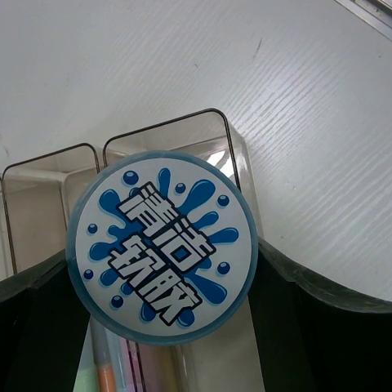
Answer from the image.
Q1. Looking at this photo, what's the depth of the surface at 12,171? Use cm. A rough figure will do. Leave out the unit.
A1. 21

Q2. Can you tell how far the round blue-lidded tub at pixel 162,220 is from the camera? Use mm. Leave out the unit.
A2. 104

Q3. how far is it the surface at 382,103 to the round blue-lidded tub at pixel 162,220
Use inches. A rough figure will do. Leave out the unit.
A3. 7

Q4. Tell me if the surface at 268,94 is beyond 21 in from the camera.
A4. No

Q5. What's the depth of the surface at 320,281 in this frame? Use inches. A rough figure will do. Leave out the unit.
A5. 3

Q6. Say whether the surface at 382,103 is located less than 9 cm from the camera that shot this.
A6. No

